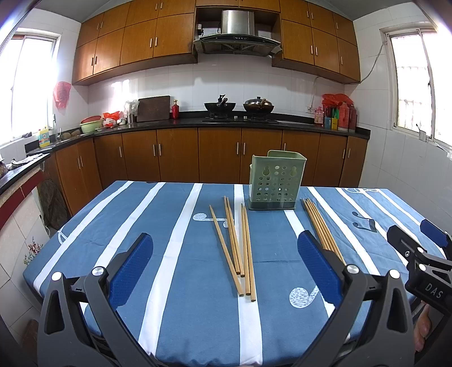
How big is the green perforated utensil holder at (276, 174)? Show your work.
Physical size: about 15.4 cm
Edge pixels: (275, 209), (279, 150)
Size in the image = sqrt((279 - 275)^2 + (209 - 150)^2) = 59 px
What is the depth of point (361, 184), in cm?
166.0
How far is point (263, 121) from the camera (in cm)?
150.5
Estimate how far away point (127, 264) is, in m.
0.07
